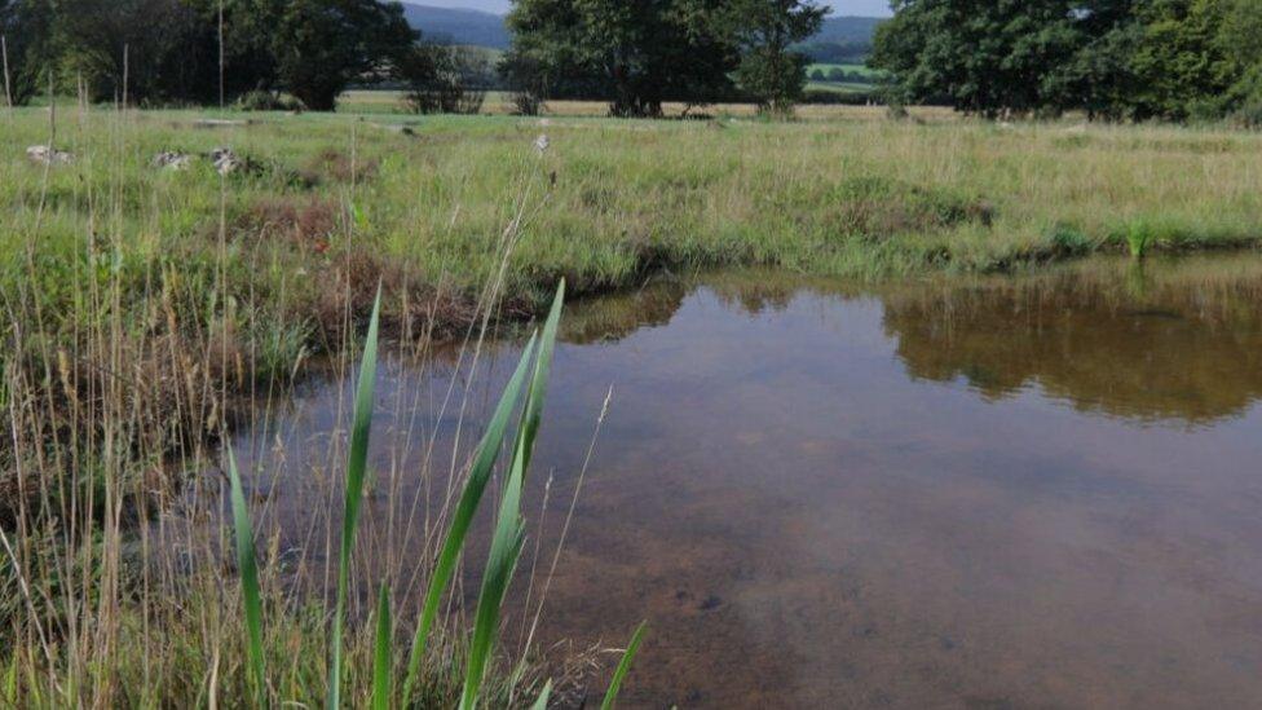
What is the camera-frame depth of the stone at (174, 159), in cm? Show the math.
Edge pixels: (153, 158), (191, 162)
Actual size across the line of sight ≈ 32.1 cm
Apparent size = √((191 − 153)² + (162 − 158)²) = 38 px
Focal length ≈ 1120 px
Depth = focal length × actual size / apparent size = 1120 × 32.1 / 38 = 946.1 cm
